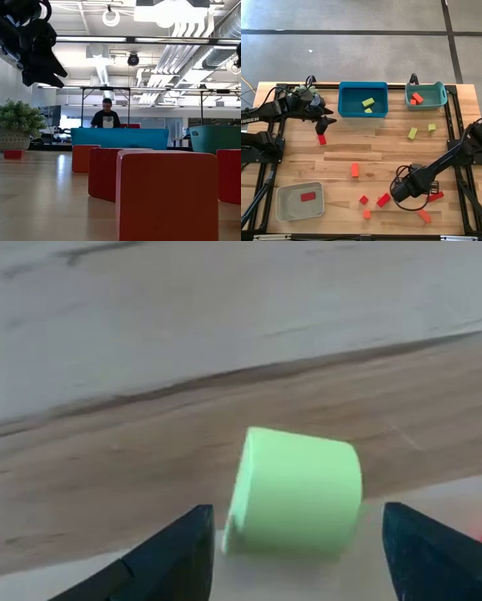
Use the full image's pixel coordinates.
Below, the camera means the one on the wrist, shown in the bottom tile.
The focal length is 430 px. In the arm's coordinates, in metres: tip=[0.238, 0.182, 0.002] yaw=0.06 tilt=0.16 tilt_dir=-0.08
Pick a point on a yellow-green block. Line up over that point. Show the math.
Yellow-green block: at (294, 494)
Going straight down, the gripper lands at: (303, 520)
Error right in the picture ≈ -0.003 m
Error up in the picture ≈ 0.008 m
Picture right, in the arm's axes = (cos(yaw), sin(yaw)) = (cos(0.06), sin(0.06)) = (0.998, 0.060)
Picture up, in the arm's axes = (-sin(yaw), cos(yaw)) = (-0.060, 0.998)
Move = error right * picture right + error up * picture up = -0.003 * (0.998, 0.060) + 0.008 * (-0.060, 0.998) = (-0.003, 0.008) m
Target = tip + move = (0.238, 0.182) + (-0.003, 0.008) = (0.235, 0.190) m
Distance to move = sqrt((-0.003)^2 + 0.008^2) = 0.009 m
Already lined up (within 0.02 m)? 0.009 < 0.02, so yes
